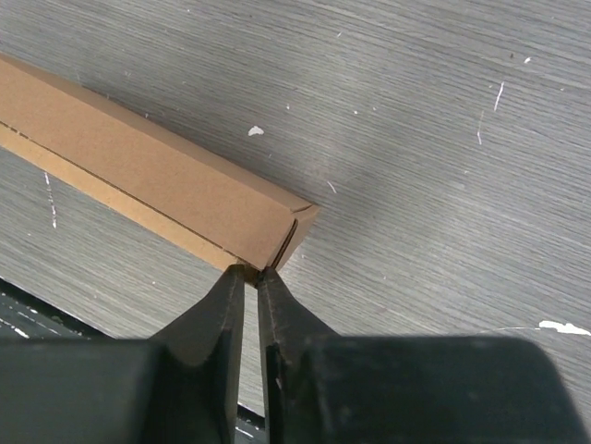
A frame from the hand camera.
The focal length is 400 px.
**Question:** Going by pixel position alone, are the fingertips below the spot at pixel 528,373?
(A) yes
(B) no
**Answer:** B

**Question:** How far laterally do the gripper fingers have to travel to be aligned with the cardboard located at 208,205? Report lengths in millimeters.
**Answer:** Left: 14mm.

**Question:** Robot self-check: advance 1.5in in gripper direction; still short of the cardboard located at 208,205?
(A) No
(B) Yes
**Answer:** A

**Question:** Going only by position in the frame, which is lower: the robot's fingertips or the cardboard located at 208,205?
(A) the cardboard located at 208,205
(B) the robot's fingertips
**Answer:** B

